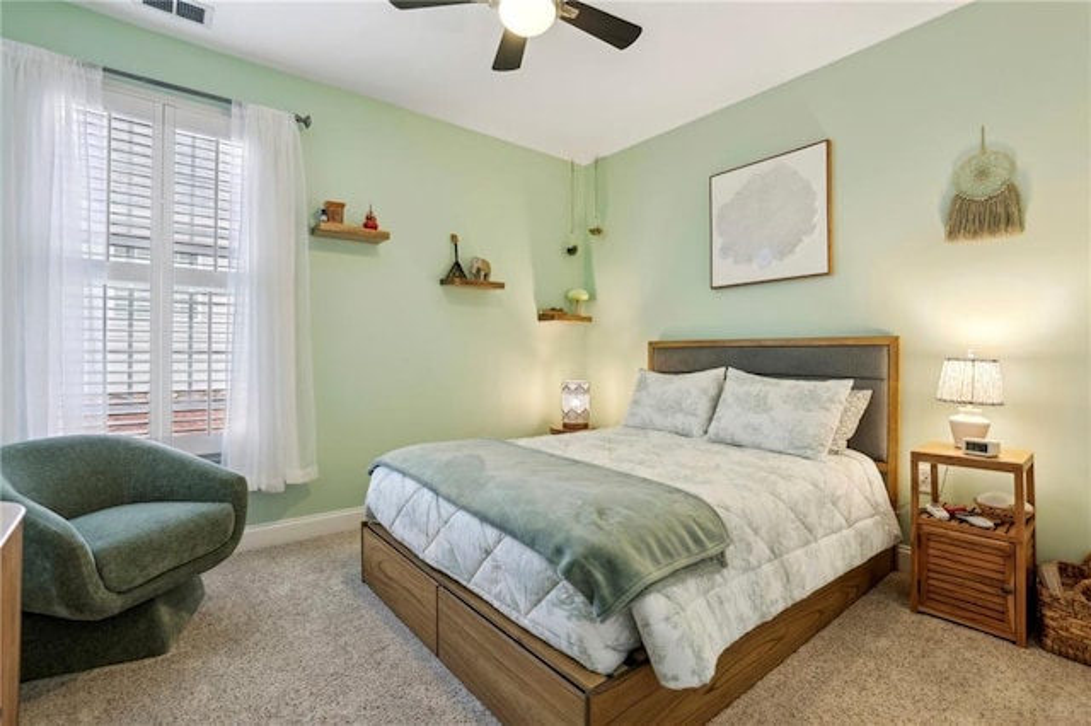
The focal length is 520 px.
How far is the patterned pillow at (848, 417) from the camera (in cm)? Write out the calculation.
Edge pixels: (863, 389), (835, 452)
Real size ≈ 35.9 cm
Size in pixels = √((863 − 835)² + (452 − 389)²) = 69 px
Distance from the camera = focal length × real size / size in pixels = 520 × 35.9 / 69 = 270.6 cm
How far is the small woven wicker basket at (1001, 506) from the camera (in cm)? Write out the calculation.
Edge pixels: (974, 498), (1034, 515)
Real size ≈ 27.1 cm
Size in pixels = √((1034 − 974)² + (515 − 498)²) = 62 px
Distance from the camera = focal length × real size / size in pixels = 520 × 27.1 / 62 = 227.3 cm
